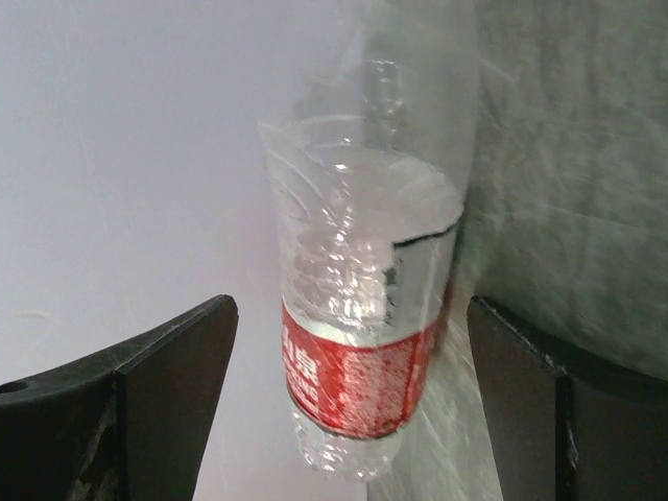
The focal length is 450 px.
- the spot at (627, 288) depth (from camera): 10 cm.
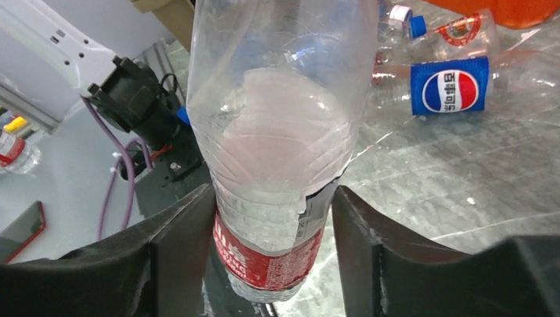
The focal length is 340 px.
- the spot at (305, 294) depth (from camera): 35 cm.
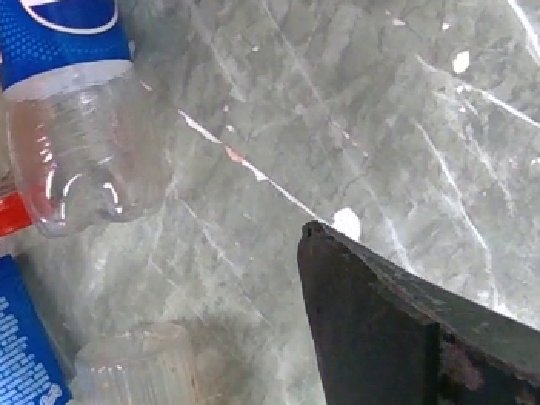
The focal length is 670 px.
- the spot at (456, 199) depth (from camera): 28 cm.
